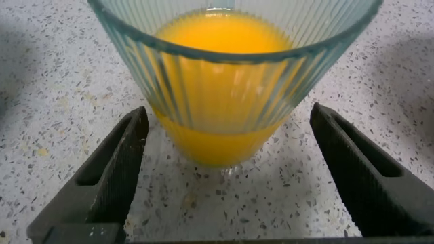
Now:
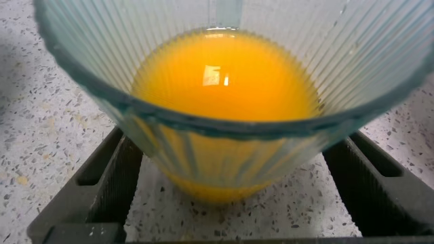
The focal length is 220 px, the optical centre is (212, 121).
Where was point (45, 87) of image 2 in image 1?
[55, 70]
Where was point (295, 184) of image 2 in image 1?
[287, 151]
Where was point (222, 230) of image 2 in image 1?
[223, 190]
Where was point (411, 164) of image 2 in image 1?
[390, 131]
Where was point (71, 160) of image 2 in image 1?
[85, 134]
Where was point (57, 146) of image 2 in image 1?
[72, 122]
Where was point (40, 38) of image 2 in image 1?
[47, 24]
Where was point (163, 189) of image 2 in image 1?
[169, 157]
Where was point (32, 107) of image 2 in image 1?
[45, 88]
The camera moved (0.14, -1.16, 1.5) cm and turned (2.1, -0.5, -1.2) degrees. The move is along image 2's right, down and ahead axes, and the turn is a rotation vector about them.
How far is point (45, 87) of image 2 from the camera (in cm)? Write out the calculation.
Match in image 1: (55, 70)
Lens distortion: small
With the camera's turn undone = (55, 70) rotated by (-2.1, 0.5, 1.2) degrees = (60, 76)
Disparity in x = 60 - 45 = 15 px
Pixels from centre = 60 - 212 = -152 px
Depth = (focal length * move right - pixels from centre * move ahead) / disparity = (220 * 0.14 - (-152) * 1.5) / 15 = (30.8 - (-228)) / 15 = 258.8 / 15 = 17.3 cm
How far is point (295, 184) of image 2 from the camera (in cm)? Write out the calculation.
Match in image 1: (287, 151)
Lens distortion: small
With the camera's turn undone = (287, 151) rotated by (-2.1, 0.5, 1.2) degrees = (289, 161)
Disparity in y = 161 - 184 = -23 px
Pixels from centre = 161 - 121 = 40 px
Depth = (focal length * move down - pixels from centre * move ahead) / disparity = (220 * (-1.16) - 40 * 1.5) / (-23) = (-255.2 - 60) / (-23) = -315.2 / (-23) = 13.7 cm
